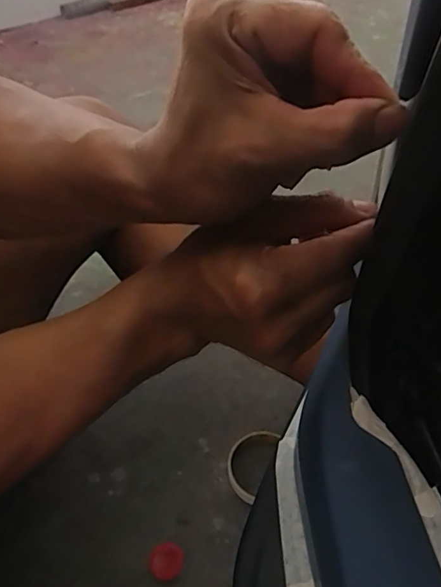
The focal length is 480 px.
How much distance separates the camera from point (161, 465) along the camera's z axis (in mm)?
522

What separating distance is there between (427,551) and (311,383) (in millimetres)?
117

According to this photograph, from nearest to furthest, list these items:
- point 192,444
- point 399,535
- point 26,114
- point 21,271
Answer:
point 399,535 → point 26,114 → point 21,271 → point 192,444

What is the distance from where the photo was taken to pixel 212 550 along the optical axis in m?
0.454

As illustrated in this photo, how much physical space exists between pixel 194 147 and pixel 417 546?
0.221m

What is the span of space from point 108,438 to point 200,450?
0.363 ft

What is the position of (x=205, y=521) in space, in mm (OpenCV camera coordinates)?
(-15, 245, 475)

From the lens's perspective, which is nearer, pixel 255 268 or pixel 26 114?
pixel 255 268

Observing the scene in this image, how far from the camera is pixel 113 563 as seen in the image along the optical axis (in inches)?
17.87

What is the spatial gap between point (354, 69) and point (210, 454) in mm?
435

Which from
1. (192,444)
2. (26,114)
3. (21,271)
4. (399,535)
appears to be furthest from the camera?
(192,444)

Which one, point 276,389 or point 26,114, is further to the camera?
point 276,389

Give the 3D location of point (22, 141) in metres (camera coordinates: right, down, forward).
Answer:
(-0.105, -0.077, 0.283)

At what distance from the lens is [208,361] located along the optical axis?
0.632 m

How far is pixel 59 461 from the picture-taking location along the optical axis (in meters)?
0.531

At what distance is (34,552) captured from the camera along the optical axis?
1.520 ft

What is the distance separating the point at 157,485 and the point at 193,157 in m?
0.398

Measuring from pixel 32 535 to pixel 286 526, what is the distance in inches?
12.54

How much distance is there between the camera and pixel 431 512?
0.736 feet

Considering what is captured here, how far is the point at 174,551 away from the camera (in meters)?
0.447

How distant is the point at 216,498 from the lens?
49.1 centimetres

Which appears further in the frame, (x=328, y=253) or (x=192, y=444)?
(x=192, y=444)

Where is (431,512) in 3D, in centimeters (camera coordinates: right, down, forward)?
(10.9, 11.6, 22.4)
